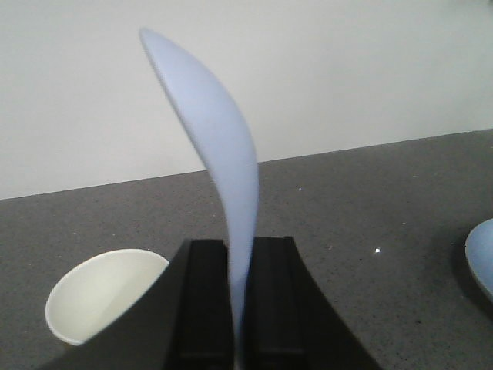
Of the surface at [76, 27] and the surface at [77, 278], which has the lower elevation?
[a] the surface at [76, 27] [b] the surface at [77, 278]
[b] the surface at [77, 278]
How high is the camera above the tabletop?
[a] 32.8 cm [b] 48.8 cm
[a] 32.8 cm
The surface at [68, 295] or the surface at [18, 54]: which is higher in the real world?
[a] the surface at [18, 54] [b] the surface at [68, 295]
[a] the surface at [18, 54]
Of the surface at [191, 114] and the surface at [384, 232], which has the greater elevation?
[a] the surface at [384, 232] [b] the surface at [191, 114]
[b] the surface at [191, 114]
